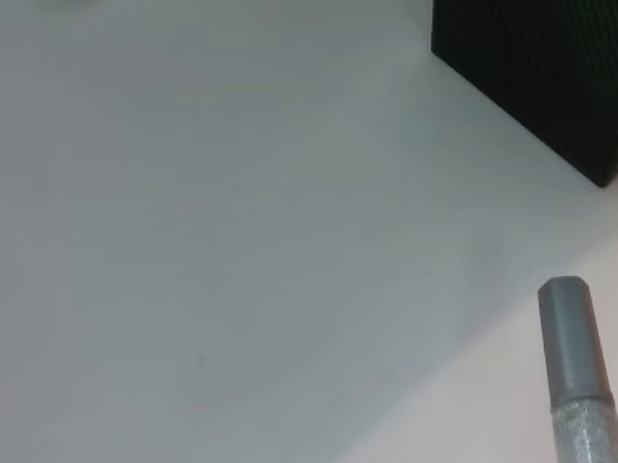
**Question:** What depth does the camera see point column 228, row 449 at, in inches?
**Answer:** 10.4 in or so.

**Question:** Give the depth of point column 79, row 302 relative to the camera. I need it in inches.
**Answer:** Its depth is about 11.3 in.

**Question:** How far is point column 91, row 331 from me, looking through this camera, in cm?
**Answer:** Estimated at 28.2 cm.

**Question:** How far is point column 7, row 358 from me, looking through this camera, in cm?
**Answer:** Estimated at 28.1 cm.

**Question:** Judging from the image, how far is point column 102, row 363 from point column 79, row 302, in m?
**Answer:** Best guess: 0.020 m.

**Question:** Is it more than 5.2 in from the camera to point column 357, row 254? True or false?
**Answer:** true

